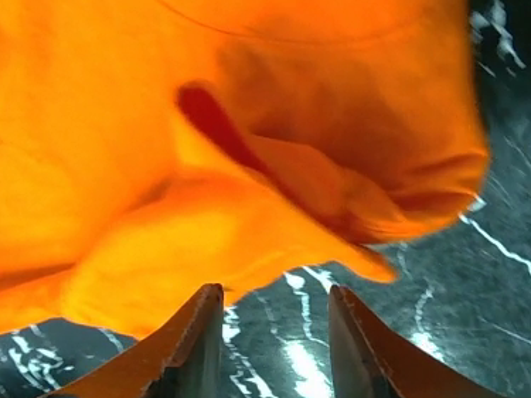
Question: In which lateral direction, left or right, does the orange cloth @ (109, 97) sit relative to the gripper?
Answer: Looks like left.

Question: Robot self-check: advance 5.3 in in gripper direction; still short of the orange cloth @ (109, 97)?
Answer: No

